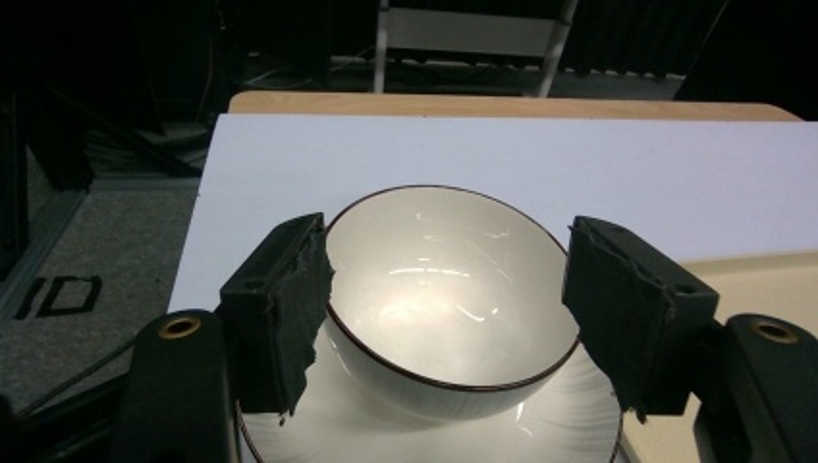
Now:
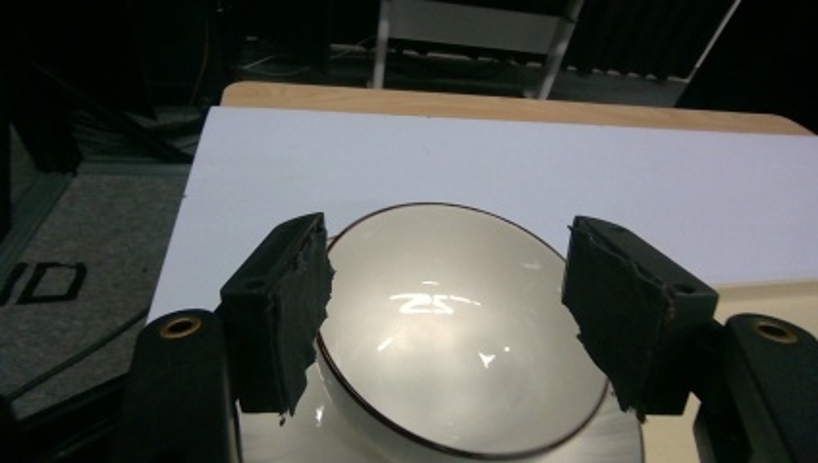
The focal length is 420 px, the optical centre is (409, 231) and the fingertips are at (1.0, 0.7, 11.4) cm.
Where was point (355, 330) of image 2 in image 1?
[359, 303]
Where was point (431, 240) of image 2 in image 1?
[423, 218]
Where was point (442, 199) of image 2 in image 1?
[435, 182]
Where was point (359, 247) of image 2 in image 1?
[356, 228]
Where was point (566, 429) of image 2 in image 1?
[544, 368]
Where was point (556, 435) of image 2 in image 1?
[537, 372]
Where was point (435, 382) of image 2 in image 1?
[432, 347]
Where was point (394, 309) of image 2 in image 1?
[392, 283]
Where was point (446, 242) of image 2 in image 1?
[437, 219]
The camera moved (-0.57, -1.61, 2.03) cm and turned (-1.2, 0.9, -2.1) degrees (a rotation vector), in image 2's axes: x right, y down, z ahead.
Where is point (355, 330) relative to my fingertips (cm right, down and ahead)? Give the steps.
Match in image 1: (359, 303)
Lens distortion: small
Corrected for the turn = (359, 303) rotated by (1.2, -0.9, 2.1) degrees = (350, 292)
Disparity in y = 292 - 330 = -38 px
Pixels from centre = 292 - 231 = 61 px
Depth = (focal length · move down - pixels from centre · move ahead) / disparity = (420 · (-1.61) - 61 · 2.03) / (-38) = (-676.2 - 123.83) / (-38) = -800.03 / (-38) = 21.1 cm
Right of the camera = (x - centre x) · depth / focal length = (355 - 409) · 21.1 / 420 = -2.7 cm
Down from the camera = (y - centre y) · depth / focal length = (330 - 231) · 21.1 / 420 = 5.0 cm
Offset = (right, down, depth) - fingertips = (-2.7, 5.0, 21.1) - (1.0, 0.7, 11.4) = (-3.7, 4.3, 9.7) cm
Is that point where the fingertips would close? no
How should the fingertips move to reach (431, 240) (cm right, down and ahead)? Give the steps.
Match in image 1: (423, 218)
Lens distortion: small
Corrected for the turn = (423, 218) rotated by (1.2, -0.9, 2.1) degrees = (417, 210)
Disparity in y = 210 - 240 = -30 px
Pixels from centre = 210 - 231 = -21 px
Depth = (focal length · move down - pixels from centre · move ahead) / disparity = (420 · (-1.61) - (-21) · 2.03) / (-30) = (-676.2 - (-42.63)) / (-30) = -633.57 / (-30) = 21.1 cm
Right of the camera = (x - centre x) · depth / focal length = (431 - 409) · 21.1 / 420 = 1.1 cm
Down from the camera = (y - centre y) · depth / focal length = (240 - 231) · 21.1 / 420 = 0.5 cm
Offset = (right, down, depth) - fingertips = (1.1, 0.5, 21.1) - (1.0, 0.7, 11.4) = (0.1, -0.2, 9.7) cm
Is that point where the fingertips would close? no
